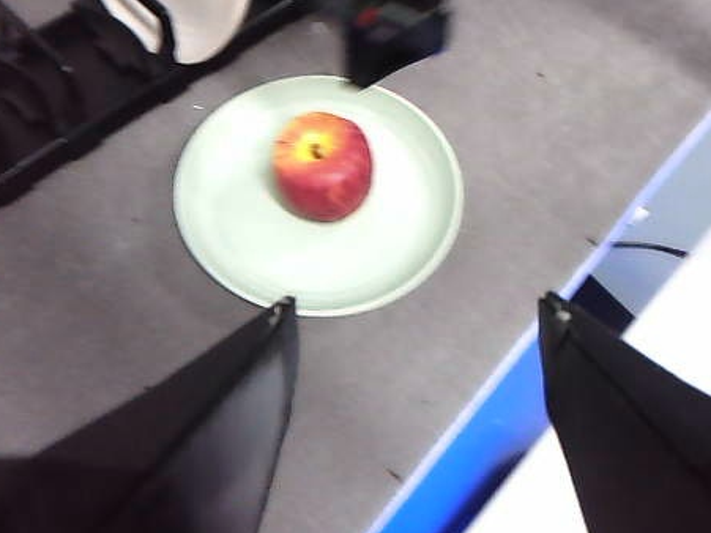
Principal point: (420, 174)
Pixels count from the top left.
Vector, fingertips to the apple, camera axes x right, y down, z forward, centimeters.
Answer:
(-6.6, -3.5, 34.7)
